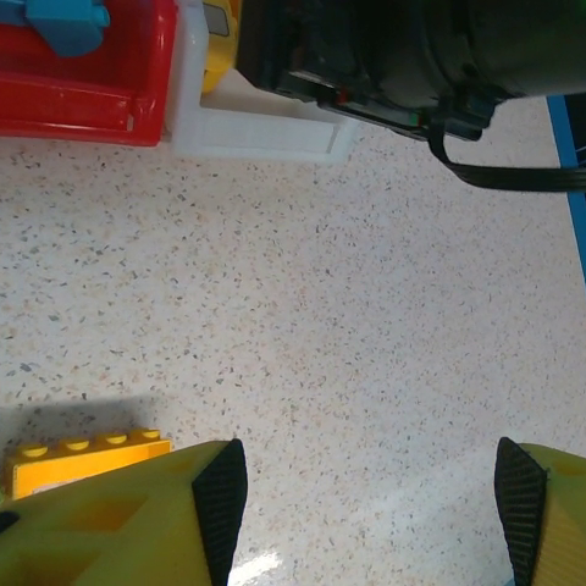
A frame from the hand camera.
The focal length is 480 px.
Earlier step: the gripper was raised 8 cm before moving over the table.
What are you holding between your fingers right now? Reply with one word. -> Nothing
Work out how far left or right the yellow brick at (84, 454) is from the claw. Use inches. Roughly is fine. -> 5 inches to the left
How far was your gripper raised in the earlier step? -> 8 cm
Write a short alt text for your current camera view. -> A robot gripper's open fingers hover over a speckled pale surface with colourful plastic bins and a yellow brick nearby.
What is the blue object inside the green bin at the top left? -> The bin is red, not green.
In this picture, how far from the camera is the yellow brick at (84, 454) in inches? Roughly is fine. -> 8 inches
